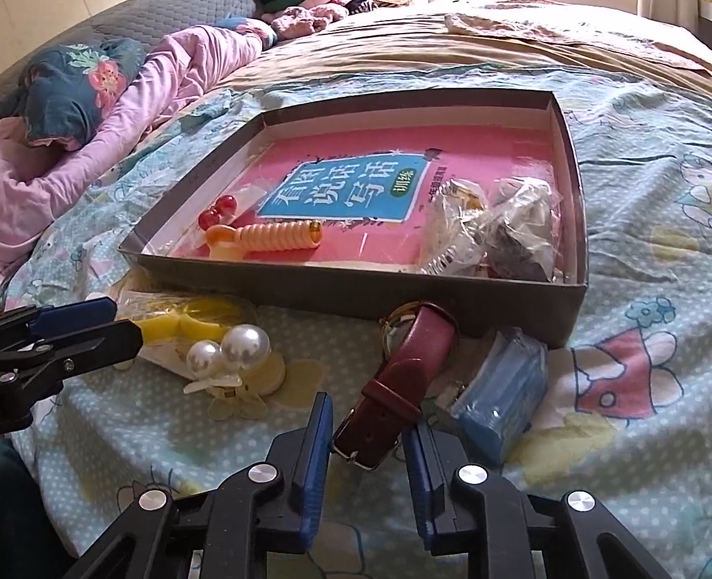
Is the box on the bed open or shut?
The box is open at the top, so the things inside it can be seen.
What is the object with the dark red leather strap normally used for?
It looks like a wristwatch, which is worn on the wrist to tell the time.
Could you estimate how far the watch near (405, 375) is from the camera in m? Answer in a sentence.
As far as I can tell, the watch near (405, 375) is 0.101 m from the camera.
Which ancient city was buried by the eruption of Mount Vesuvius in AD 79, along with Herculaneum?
Pompeii was buried by that eruption.
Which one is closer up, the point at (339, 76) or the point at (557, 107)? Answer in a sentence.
Weighing the point at (339, 76) against the point at (557, 107) for camera distance, the nearer is the point at (557, 107).
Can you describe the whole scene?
A shallow dark-edged box sits on a bed with a light blue patterned sheet, holding a pink printed item with Chinese writing and several small things. More small items lie in front of it, and black gripper jaws reach in from the bottom and left. Pink bedding and a dark floral fabric are bunched up at the upper left.
